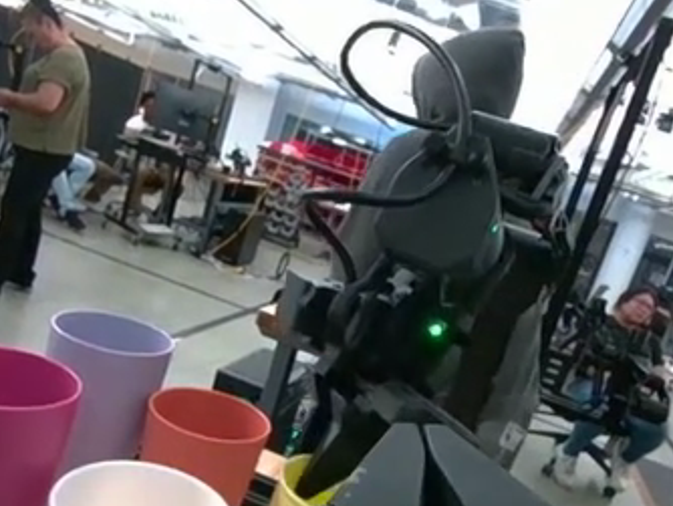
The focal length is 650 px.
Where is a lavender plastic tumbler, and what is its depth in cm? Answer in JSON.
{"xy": [136, 359], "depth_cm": 39.8}
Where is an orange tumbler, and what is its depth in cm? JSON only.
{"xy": [198, 416], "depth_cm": 44.1}
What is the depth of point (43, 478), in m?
0.32
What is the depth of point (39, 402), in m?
0.34
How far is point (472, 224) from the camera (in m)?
0.30
